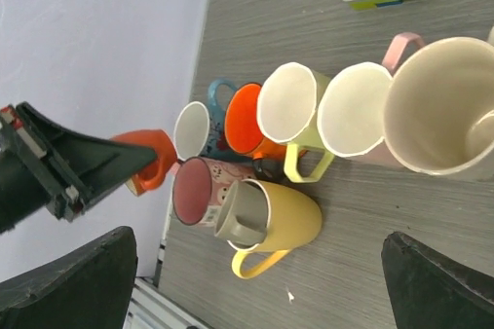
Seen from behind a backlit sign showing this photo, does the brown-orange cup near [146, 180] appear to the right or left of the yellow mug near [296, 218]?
right
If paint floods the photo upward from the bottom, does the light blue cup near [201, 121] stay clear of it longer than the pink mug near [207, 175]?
yes
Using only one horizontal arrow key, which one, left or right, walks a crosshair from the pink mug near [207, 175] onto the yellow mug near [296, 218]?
right
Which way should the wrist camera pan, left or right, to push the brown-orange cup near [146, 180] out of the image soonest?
right
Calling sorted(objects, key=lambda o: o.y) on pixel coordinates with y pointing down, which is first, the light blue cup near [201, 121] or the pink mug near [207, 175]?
the light blue cup
